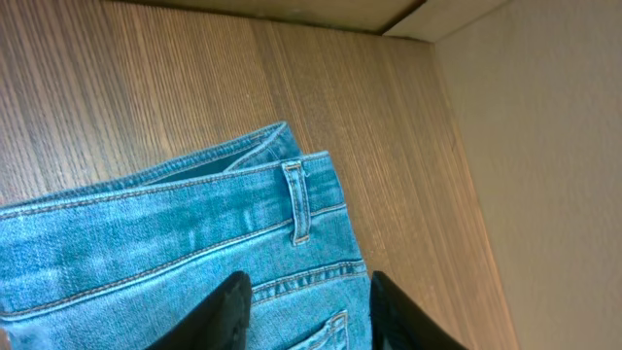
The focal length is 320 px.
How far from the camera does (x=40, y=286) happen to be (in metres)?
0.144

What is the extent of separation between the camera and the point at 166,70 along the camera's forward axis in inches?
8.24

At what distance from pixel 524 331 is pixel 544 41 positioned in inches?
13.62

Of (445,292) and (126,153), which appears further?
(445,292)

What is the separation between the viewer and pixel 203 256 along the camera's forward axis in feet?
0.618

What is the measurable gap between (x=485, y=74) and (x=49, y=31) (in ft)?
1.350

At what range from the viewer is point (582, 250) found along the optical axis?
1.093ft

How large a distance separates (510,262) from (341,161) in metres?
0.277

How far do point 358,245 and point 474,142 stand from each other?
0.233 meters

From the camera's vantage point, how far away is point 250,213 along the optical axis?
21.3 cm

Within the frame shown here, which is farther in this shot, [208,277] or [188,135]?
[188,135]

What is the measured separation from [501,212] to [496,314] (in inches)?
5.02

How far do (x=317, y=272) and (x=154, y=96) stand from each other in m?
0.165

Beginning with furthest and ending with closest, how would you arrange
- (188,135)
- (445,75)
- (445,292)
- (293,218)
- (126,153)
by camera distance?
1. (445,75)
2. (445,292)
3. (293,218)
4. (188,135)
5. (126,153)

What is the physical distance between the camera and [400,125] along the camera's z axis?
1.141 feet

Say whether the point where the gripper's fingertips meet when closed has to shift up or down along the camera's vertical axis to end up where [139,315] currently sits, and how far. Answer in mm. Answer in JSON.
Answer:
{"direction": "down", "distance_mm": 39}

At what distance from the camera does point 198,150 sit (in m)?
0.211

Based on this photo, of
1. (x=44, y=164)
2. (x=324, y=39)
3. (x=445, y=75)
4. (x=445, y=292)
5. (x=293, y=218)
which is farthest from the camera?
(x=445, y=75)

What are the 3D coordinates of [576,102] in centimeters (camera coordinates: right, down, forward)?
(26.7, -7.4, 31.5)

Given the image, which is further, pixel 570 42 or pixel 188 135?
pixel 570 42

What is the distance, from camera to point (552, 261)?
1.171ft

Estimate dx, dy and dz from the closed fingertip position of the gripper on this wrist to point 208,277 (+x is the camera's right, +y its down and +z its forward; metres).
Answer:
(-0.061, 0.027, 0.092)

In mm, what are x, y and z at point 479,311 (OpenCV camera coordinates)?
(198, 161, 370)

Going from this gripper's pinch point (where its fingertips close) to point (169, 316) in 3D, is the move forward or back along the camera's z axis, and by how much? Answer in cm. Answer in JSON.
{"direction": "forward", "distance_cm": 7.7}

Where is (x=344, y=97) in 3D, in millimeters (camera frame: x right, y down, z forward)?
(31, -75, 303)

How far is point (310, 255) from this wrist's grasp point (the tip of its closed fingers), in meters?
0.141

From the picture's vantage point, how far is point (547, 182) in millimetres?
347
